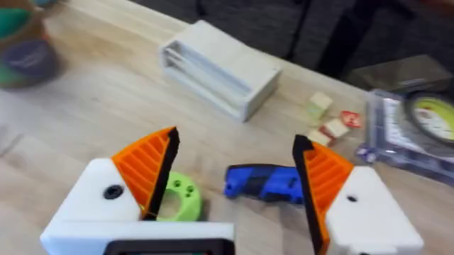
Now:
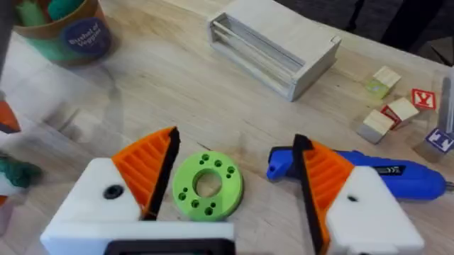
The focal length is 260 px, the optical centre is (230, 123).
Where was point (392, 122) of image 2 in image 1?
[329, 140]
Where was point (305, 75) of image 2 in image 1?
[254, 99]
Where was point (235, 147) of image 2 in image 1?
[193, 167]
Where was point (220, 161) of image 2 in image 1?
[180, 181]
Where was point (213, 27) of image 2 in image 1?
[167, 53]
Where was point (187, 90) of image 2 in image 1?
[142, 113]
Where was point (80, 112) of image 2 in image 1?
[24, 137]
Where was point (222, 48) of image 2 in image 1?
[175, 73]
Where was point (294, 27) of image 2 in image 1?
[242, 56]
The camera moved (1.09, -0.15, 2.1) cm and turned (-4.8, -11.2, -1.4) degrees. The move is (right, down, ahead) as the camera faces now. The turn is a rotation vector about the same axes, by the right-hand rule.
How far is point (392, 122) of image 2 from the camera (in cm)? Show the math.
Match in image 1: (329, 140)
Lens distortion: small
With the camera's turn undone = (329, 140) rotated by (4.8, 11.2, 1.4) degrees = (392, 122)
Disparity in x = 392 - 392 = 0 px, too small to triangulate
Depth ≈ 33.9 cm
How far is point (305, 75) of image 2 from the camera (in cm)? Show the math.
Match in image 1: (254, 99)
Lens distortion: small
With the camera's turn undone = (254, 99) rotated by (4.8, 11.2, 1.4) degrees = (308, 77)
Disparity in x = 308 - 305 = 3 px, too small to triangulate
Depth ≈ 36.7 cm
